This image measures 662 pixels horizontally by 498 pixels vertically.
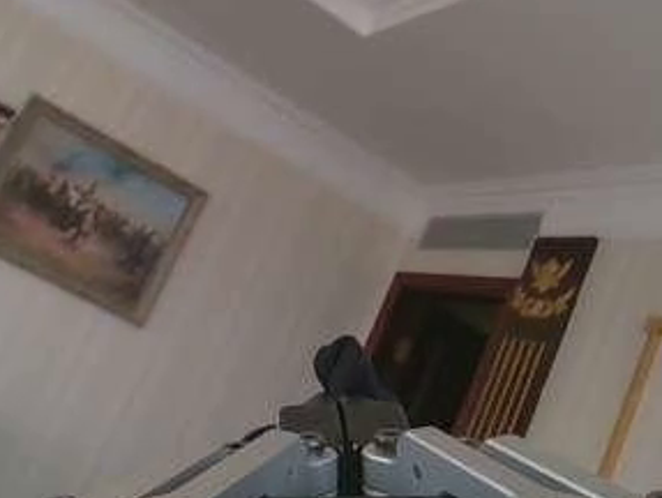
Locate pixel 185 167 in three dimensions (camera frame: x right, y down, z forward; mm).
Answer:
(-591, -334, 3667)

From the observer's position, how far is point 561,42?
250.9 cm

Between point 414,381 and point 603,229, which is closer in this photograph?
point 603,229

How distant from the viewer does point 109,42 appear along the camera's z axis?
3510mm

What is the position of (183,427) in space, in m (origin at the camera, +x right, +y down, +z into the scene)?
(-0.596, 0.718, 3.675)

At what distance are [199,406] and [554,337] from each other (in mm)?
1470

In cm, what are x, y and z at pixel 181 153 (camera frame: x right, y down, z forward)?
(-60.8, -38.9, 365.6)

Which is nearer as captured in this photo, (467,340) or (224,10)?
(224,10)

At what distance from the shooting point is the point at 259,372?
3.835 meters

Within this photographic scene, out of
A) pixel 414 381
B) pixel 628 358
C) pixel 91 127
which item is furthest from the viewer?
pixel 414 381

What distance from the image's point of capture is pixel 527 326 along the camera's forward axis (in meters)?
3.179

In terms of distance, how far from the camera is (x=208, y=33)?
3469 millimetres

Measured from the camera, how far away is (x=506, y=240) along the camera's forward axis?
3.543 meters

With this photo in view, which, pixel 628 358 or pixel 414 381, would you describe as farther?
pixel 414 381

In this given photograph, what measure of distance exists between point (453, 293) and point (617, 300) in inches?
34.22

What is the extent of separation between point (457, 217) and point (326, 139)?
660 mm

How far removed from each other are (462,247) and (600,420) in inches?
46.79

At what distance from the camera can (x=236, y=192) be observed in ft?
12.385

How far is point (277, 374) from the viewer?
387.6 cm

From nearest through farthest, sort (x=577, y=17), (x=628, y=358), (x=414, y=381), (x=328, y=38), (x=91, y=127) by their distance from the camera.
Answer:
1. (x=577, y=17)
2. (x=628, y=358)
3. (x=328, y=38)
4. (x=91, y=127)
5. (x=414, y=381)

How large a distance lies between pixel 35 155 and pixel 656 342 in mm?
2253

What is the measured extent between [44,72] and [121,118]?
0.339 meters

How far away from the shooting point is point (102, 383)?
11.544 ft
